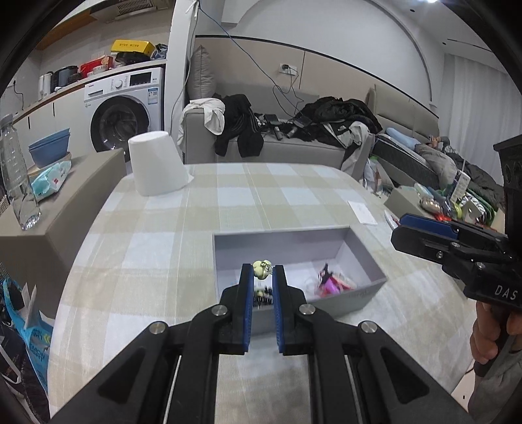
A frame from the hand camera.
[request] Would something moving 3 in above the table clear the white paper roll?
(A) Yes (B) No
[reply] B
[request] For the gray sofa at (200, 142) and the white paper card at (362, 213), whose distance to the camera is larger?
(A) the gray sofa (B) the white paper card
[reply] A
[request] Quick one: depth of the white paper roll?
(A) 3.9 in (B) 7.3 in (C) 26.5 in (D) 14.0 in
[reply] D
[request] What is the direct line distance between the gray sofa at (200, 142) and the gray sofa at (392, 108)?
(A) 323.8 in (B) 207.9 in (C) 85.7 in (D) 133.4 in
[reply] C
